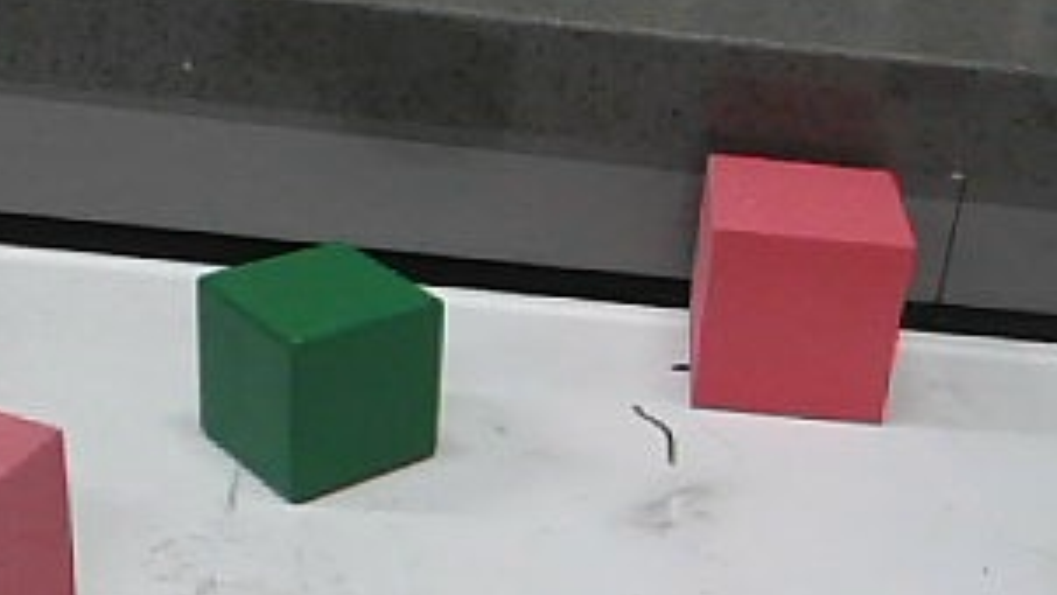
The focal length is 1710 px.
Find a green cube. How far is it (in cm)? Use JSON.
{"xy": [316, 341], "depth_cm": 43.6}
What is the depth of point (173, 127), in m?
0.564
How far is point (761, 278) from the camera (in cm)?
49.9
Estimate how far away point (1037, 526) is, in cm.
48.0
